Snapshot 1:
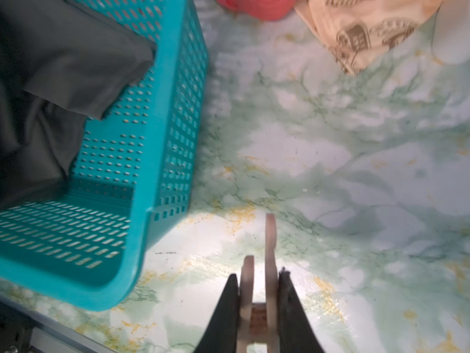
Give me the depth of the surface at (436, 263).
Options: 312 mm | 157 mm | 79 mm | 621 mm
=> 157 mm
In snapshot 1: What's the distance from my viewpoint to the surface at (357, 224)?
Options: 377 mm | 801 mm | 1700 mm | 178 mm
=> 178 mm
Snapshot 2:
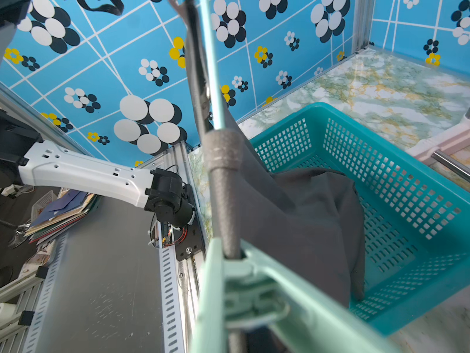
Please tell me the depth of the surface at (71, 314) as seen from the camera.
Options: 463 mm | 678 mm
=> 463 mm
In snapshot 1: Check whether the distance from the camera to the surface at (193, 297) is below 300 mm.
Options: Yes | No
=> Yes
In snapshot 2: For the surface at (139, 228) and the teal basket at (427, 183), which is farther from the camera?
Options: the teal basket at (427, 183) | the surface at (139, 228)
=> the surface at (139, 228)
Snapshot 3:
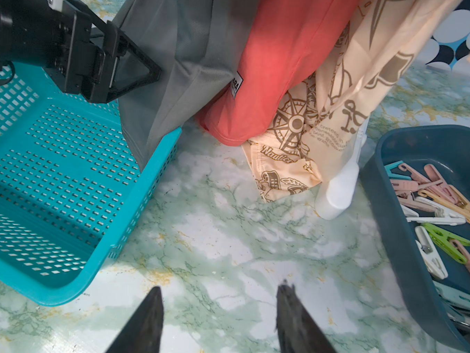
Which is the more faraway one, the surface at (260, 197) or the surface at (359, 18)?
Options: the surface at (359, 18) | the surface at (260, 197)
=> the surface at (260, 197)
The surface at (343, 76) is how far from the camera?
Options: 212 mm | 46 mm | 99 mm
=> 212 mm
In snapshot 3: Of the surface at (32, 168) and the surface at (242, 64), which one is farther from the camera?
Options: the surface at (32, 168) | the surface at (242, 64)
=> the surface at (32, 168)
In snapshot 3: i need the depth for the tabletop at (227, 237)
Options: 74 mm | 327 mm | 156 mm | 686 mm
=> 327 mm
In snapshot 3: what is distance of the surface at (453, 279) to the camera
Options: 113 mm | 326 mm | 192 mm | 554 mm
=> 326 mm
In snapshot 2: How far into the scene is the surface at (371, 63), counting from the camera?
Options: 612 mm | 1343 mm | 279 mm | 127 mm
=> 612 mm
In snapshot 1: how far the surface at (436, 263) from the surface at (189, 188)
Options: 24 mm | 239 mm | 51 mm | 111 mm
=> 239 mm
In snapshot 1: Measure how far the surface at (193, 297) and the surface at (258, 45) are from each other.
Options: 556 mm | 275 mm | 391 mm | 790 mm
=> 275 mm
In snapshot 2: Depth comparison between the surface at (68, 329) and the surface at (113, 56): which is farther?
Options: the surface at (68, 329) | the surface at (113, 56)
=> the surface at (113, 56)
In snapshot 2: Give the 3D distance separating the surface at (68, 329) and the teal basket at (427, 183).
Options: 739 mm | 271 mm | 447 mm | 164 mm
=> 739 mm
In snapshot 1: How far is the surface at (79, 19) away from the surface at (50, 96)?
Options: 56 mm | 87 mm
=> 87 mm
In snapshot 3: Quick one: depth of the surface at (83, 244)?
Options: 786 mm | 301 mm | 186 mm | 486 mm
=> 301 mm
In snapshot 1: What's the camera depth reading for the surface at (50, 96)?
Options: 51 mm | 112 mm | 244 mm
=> 244 mm
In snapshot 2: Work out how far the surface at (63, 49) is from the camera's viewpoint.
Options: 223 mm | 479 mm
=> 479 mm
